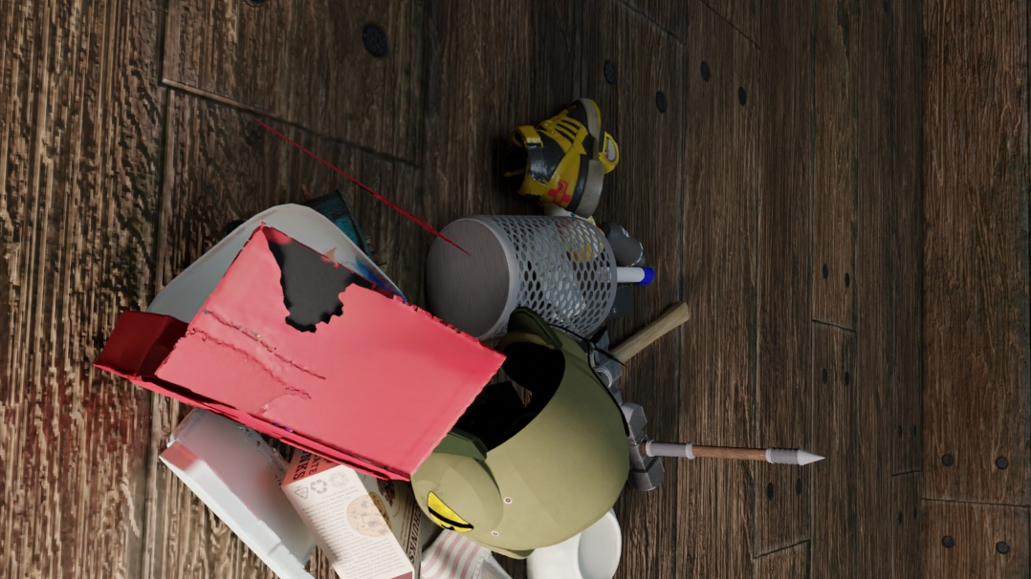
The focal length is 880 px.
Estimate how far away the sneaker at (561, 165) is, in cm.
116.7
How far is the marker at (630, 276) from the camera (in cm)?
136.0
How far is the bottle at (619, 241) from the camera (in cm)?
133.2
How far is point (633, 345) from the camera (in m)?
1.34
